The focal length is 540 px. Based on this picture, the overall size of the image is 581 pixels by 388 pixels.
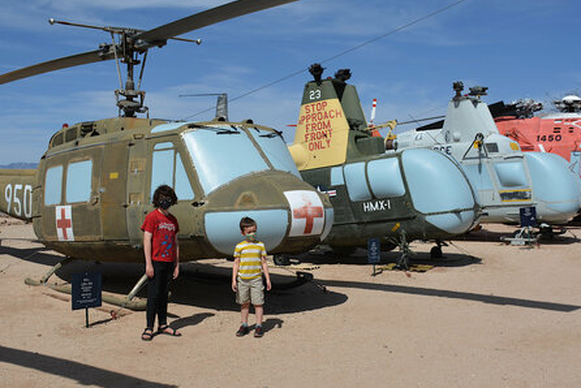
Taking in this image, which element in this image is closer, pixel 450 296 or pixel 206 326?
pixel 206 326

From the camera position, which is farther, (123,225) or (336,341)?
(123,225)

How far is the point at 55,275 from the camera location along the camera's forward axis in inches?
380

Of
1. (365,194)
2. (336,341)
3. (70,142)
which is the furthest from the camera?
(365,194)

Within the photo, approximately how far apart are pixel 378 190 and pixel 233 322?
470 centimetres

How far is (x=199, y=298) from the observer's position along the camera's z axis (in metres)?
7.40

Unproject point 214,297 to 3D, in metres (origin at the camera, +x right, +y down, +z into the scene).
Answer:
(-1.03, 1.40, 7.47)

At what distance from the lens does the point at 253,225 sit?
5647 mm

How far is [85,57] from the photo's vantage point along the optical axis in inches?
323

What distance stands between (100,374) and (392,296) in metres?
3.95

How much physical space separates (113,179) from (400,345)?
4154 millimetres

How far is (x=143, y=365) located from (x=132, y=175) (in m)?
2.77

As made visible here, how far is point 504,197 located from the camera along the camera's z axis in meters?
12.5

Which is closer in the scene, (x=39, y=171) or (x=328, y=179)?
(x=39, y=171)

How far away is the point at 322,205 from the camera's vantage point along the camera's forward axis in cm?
634

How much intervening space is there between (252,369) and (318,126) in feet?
23.2

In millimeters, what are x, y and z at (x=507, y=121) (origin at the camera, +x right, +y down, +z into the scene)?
(6982, -2323, 16822)

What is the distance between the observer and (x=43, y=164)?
332 inches

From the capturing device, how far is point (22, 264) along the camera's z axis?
1070 cm

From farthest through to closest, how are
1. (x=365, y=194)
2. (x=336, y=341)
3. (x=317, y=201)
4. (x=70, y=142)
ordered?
(x=365, y=194) > (x=70, y=142) > (x=317, y=201) > (x=336, y=341)

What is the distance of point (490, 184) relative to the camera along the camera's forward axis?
12679 millimetres

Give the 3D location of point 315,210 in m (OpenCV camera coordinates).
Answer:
(0.30, 0.19, 6.21)

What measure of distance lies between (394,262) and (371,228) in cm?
89
